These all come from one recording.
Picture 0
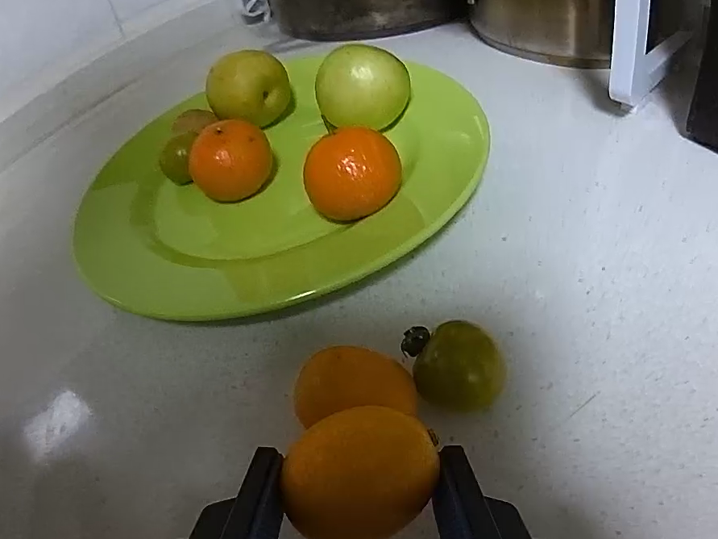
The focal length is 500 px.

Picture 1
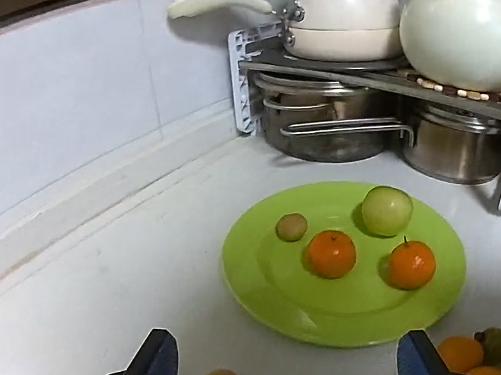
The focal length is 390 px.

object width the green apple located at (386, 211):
5cm
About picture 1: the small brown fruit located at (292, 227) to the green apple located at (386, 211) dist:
9cm
